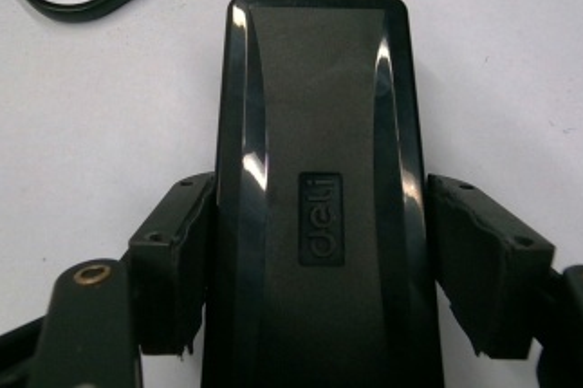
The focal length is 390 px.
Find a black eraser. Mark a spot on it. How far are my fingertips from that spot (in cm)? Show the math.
Where the fingertips would meet: at (311, 194), depth: about 11.2 cm
Black eraser: at (318, 179), depth: about 8.0 cm
Forward = object depth - fingertip depth = 8.0 - 11.2 = -3.2 cm
Right of the fingertips: about -0.1 cm
Down from the fingertips: about -0.5 cm
Total distance = sqrt(forward^2 + right^2 + down^2) = sqrt((-3.2)^2 + (-0.1)^2 + (-0.5)^2) = 3.2 cm
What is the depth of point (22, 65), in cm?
12.8
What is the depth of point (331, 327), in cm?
7.2
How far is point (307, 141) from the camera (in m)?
0.08
